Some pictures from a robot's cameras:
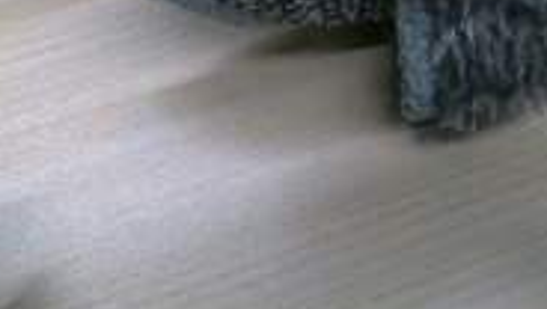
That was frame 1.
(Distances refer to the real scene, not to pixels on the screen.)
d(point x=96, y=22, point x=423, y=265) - 3.0 in
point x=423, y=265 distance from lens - 4.1 in
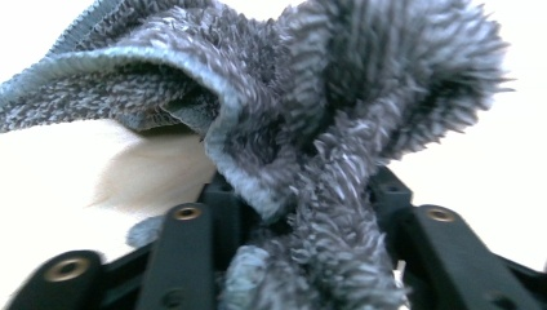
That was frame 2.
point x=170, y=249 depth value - 2.3 in
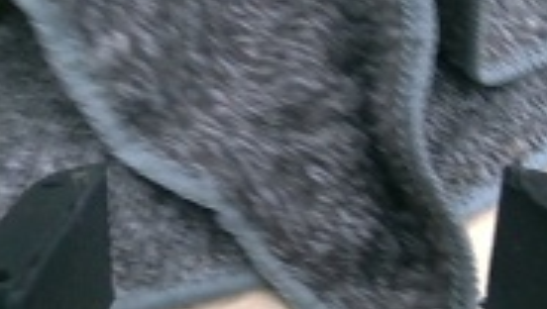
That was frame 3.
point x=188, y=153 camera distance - 5.3 in
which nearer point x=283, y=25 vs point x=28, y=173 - point x=28, y=173
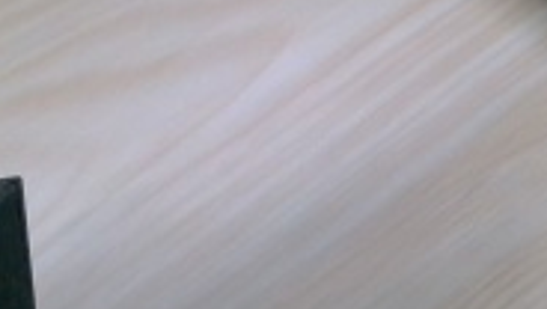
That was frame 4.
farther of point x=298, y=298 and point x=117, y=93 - point x=117, y=93
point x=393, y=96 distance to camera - 6.1 in
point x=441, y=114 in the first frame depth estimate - 4.1 in
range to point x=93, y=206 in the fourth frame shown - 5.4 in
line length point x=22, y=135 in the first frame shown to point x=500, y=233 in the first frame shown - 3.3 in
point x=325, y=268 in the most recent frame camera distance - 5.2 in
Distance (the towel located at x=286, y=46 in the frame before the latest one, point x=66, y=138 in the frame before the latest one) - 2.1 in
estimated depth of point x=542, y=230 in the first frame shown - 4.2 in
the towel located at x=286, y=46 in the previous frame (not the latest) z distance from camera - 5.9 in
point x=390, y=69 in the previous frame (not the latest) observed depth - 5.5 in
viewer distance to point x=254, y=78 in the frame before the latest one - 5.7 in
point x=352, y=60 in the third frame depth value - 5.9 in
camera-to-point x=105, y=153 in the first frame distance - 4.4 in
